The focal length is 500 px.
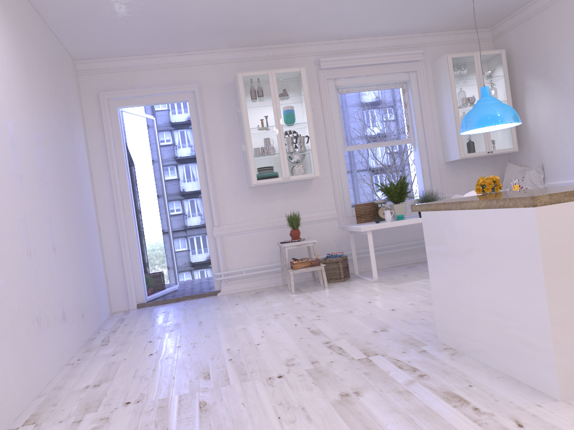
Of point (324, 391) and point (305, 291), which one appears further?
point (305, 291)

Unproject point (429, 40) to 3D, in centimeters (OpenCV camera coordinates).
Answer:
(187, -229, 653)

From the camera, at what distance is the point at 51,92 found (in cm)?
443

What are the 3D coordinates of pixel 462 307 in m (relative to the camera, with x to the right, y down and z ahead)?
(0.95, 0.50, 2.69)

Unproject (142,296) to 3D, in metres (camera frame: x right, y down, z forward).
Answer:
(-1.72, 0.97, 5.89)

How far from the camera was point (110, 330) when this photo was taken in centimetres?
478

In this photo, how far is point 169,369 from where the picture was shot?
321 cm

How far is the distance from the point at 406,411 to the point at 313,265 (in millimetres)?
3299

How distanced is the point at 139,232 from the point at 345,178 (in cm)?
266

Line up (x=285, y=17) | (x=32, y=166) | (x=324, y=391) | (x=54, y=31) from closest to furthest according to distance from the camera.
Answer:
(x=324, y=391), (x=32, y=166), (x=54, y=31), (x=285, y=17)

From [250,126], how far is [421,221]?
2.19 m

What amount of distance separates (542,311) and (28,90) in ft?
12.2

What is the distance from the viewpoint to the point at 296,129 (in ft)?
19.0

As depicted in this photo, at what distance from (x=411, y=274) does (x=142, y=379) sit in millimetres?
3410

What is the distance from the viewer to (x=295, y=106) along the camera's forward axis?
5799 millimetres

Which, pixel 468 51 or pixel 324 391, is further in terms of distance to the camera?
pixel 468 51

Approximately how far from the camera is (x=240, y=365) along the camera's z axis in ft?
10.1

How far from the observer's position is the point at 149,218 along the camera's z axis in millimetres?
6443

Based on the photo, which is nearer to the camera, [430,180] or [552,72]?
[552,72]

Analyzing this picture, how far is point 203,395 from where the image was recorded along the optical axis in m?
2.66

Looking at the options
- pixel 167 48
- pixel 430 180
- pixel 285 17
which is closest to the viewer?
pixel 285 17

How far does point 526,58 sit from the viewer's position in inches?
241

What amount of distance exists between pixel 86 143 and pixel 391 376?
4.54 meters
